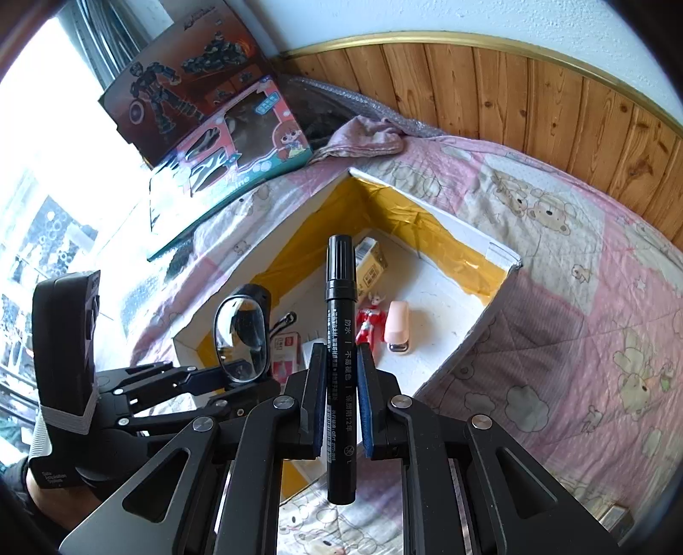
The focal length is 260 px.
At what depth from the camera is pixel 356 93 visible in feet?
1.59

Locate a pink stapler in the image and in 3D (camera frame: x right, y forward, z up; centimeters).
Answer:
[397,327], at (6.3, 27.0, -4.7)

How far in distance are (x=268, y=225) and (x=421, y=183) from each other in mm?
293

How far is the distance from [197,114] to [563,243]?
33.48 inches

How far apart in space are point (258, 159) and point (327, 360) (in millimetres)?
493

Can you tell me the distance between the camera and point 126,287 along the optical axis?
0.56 m

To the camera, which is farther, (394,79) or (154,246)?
(154,246)

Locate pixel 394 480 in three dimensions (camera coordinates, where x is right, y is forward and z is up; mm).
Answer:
(62, 225, -217)

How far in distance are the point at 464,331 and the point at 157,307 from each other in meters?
0.56

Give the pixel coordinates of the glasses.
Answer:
[241,333]

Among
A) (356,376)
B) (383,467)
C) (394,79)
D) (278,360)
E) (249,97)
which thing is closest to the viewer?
(356,376)

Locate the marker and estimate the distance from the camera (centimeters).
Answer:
[340, 325], 11.7 centimeters

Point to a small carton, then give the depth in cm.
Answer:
(370, 265), 32.1 cm

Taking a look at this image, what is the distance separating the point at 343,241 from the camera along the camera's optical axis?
0.13 metres

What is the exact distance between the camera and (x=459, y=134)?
1.402ft

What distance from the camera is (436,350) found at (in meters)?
0.28

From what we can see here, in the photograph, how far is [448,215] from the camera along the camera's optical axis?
0.730ft

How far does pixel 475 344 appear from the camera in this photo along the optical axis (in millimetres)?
271

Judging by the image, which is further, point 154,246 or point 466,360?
point 154,246

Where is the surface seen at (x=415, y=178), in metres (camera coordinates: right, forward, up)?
(0.136, 0.421, 0.182)

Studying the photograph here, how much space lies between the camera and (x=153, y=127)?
1.646 ft
